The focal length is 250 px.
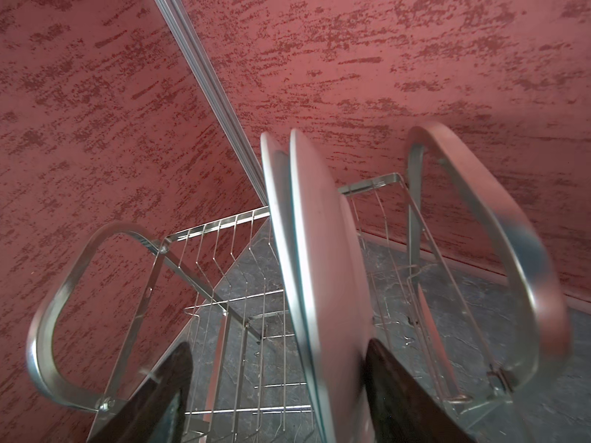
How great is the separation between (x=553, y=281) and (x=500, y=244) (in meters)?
0.021

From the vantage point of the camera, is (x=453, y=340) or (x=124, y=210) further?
(x=124, y=210)

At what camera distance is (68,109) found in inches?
15.03

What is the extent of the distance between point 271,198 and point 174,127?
552 millimetres

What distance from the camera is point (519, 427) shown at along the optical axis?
0.372m

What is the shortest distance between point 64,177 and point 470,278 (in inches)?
29.81

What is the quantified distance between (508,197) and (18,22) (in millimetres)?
592

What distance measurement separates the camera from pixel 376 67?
349 mm

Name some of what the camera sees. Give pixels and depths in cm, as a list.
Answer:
- red wall (77,115): 39.4 cm
- rack (526,261): 11.5 cm

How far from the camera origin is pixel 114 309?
0.518m

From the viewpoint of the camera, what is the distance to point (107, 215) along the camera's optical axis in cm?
46.5

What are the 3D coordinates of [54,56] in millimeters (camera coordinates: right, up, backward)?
(-380, 243, -354)

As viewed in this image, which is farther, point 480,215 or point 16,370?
point 16,370

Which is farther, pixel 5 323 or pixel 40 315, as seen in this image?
pixel 5 323

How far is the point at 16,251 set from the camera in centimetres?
37.2

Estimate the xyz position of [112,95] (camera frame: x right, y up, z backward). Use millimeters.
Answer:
(-337, 218, -426)

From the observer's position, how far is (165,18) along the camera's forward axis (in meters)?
0.460

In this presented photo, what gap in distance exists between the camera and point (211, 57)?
0.514 metres
